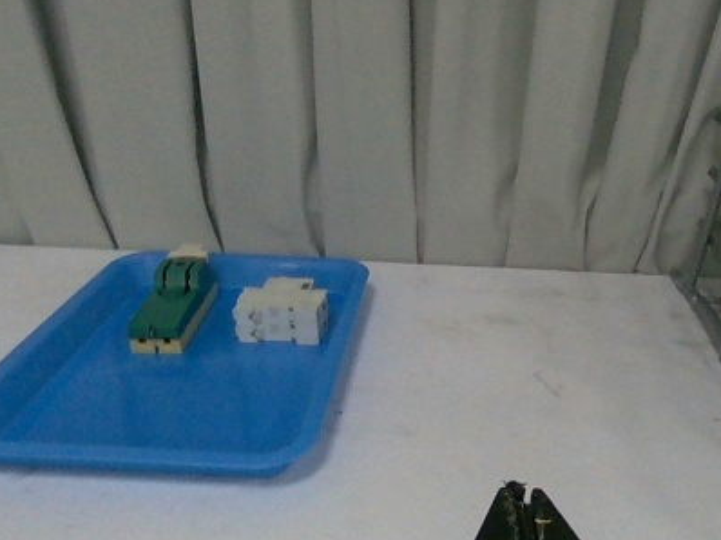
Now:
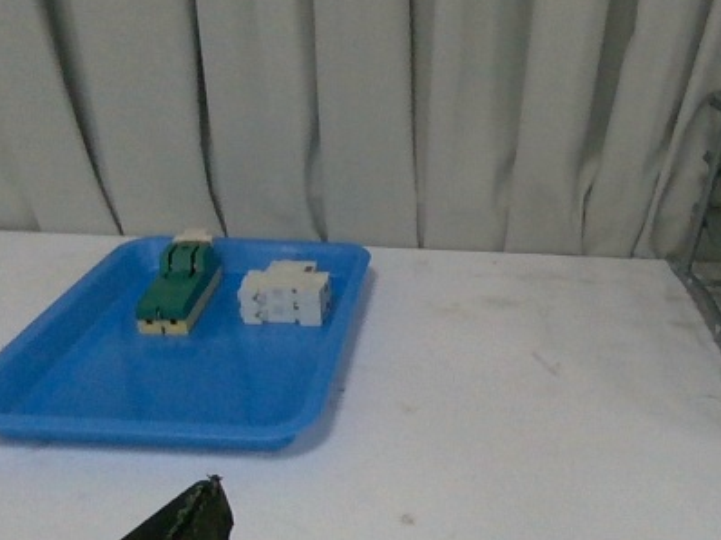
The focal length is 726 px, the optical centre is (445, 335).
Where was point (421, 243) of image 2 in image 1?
[420, 259]
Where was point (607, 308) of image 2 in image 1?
[610, 327]
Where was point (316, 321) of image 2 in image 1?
[313, 340]
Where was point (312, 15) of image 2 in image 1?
[310, 28]
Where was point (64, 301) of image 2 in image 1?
[55, 320]
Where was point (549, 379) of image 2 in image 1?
[552, 402]
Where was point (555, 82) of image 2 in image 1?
[557, 97]
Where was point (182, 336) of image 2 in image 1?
[175, 355]
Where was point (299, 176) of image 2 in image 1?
[297, 191]
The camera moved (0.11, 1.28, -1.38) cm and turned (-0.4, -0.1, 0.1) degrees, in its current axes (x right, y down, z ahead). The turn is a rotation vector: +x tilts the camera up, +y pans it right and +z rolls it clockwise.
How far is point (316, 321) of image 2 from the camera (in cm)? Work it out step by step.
In image 1: (313, 340)
Lens distortion: small
Without the rotation = (313, 340) rotated by (0.4, 0.1, -0.1) degrees = (314, 335)
Shift in y = 335 − 321 = 14 px
Pixels from centre = 335 − 335 = 0 px
Depth = (focal length × move down − pixels from centre × move ahead) / shift = (726 × 1.28 − 0 × (-1.38)) / 14 = (929.28 − 0) / 14 = 929.28 / 14 = 66.4 cm
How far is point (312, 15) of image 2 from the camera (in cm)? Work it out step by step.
In image 1: (310, 28)
Lens distortion: small
Without the rotation = (310, 28) rotated by (0.4, 0.1, -0.1) degrees = (310, 22)
Shift in y = 22 − 15 = 7 px, too small to triangulate
Depth by eye ≈ 64.0 cm
